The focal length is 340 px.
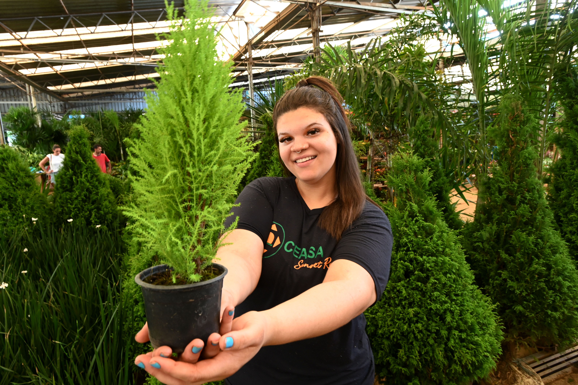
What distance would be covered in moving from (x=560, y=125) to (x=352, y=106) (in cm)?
182

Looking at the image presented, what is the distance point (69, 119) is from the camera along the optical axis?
12719mm

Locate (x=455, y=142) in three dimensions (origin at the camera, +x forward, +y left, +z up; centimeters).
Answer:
(274, -134, 40)

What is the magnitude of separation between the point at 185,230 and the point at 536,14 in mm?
3580

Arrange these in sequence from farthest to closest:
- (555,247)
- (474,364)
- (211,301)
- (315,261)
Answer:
(555,247)
(474,364)
(315,261)
(211,301)

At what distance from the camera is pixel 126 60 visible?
43.8 feet

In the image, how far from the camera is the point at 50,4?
7844mm

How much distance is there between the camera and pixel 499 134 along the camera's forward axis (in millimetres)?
2285

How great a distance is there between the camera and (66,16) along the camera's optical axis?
334 inches

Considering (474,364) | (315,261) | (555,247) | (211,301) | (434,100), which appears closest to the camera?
(211,301)

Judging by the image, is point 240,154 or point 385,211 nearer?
point 240,154

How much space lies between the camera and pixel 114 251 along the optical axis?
2.60 m

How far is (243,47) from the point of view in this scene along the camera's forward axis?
1037 centimetres

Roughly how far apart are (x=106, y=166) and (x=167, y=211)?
7667 mm

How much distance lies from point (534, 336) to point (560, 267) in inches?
17.9

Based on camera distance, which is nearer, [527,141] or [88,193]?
[527,141]

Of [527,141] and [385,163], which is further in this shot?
[385,163]

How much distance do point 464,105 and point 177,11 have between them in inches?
143

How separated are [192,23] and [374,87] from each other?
7.67ft

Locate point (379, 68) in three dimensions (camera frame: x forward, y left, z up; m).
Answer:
(2.80, -0.75, 1.01)

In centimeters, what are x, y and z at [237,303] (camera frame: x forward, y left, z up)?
(94, 14, -30)

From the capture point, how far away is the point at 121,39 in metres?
11.5

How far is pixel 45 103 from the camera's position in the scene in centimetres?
2003
